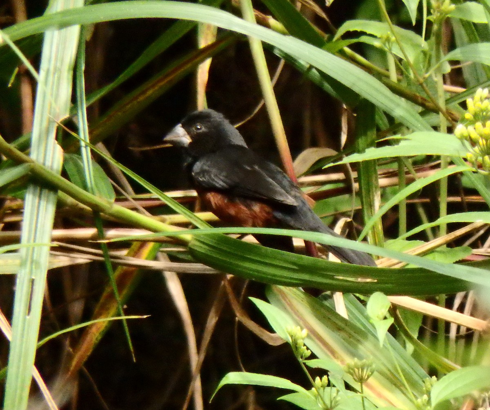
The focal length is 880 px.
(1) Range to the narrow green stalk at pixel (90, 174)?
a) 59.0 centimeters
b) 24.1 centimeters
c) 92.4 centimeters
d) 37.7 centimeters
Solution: d
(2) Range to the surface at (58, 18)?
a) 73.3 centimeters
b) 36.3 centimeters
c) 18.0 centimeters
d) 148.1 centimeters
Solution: b
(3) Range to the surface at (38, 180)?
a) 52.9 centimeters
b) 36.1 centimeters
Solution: b
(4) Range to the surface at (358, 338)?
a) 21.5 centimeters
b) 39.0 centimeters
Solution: b
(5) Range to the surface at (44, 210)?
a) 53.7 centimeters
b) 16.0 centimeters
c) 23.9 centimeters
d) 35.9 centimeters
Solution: d
